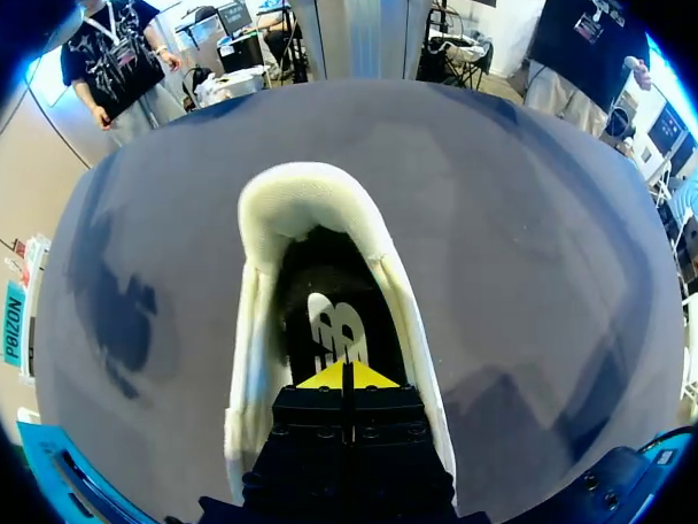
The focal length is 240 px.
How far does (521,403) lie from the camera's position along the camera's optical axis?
0.429 feet

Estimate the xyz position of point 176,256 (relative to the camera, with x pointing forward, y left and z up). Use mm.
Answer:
(200, 174, 6)

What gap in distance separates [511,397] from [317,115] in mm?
358

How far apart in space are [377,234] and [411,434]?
65 mm

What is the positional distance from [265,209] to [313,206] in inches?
0.59

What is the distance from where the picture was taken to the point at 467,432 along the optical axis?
129 millimetres

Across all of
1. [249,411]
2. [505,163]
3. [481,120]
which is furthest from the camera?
[481,120]

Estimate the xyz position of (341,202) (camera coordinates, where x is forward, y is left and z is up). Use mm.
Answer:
(69, 2, 17)

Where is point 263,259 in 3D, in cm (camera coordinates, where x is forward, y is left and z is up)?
(8.5, 3.1, 0.1)

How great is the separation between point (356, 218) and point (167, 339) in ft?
0.69

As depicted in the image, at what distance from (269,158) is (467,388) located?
28.5 cm

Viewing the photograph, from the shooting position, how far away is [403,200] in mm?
206

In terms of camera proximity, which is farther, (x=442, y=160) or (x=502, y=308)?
(x=442, y=160)

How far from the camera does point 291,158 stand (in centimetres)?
23.6

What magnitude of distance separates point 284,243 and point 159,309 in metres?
0.19

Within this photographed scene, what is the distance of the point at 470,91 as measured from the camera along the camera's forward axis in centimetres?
29.1

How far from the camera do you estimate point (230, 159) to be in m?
0.25

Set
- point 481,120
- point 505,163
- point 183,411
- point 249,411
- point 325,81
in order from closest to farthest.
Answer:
point 249,411
point 183,411
point 505,163
point 481,120
point 325,81

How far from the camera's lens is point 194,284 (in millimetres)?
187

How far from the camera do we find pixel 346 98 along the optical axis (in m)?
0.28

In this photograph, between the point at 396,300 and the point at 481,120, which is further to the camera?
the point at 481,120

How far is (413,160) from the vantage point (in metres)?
0.22

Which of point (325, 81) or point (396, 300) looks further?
point (325, 81)
